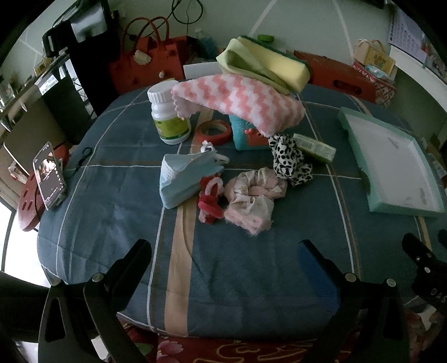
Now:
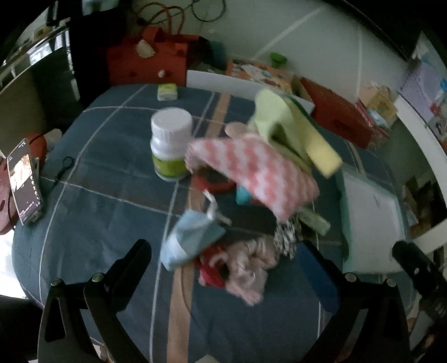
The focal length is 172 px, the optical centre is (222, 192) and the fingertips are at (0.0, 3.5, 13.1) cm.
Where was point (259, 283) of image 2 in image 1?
[262, 209]
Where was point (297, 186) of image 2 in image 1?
[271, 98]
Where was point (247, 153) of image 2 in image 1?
[216, 81]
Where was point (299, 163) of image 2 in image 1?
[271, 84]
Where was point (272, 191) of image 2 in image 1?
[245, 104]
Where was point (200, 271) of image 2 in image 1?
[199, 205]
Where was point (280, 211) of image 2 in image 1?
[259, 121]
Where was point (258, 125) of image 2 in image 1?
[218, 59]
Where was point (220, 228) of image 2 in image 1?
[217, 165]
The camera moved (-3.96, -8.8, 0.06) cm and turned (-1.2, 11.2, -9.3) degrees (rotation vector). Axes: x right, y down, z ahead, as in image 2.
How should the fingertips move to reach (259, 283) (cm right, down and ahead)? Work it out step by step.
Same point in image 1: (262, 209)
Lens distortion: too large to triangulate
Depth by eye ≈ 17.8 cm
Right of the camera ≈ 4.4 cm
Down from the camera ≈ 10.7 cm
Offset = (right, down, depth) - fingertips = (4.4, 10.7, 17.8) - (0.0, 3.5, 13.1) = (4.4, 7.2, 4.7) cm
Would closing now pinch that exact spot? no
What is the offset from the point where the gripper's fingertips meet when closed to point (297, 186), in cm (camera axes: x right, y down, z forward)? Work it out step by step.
Same point in image 1: (271, 98)
Lens distortion: too large to triangulate
Depth by eye ≈ 16.0 cm
Right of the camera ≈ 7.4 cm
Down from the camera ≈ -0.5 cm
Offset = (right, down, depth) - fingertips = (7.4, -0.5, 16.0) - (0.0, 3.5, 13.1) = (7.4, -4.0, 2.9) cm
Would closing now pinch that exact spot? no
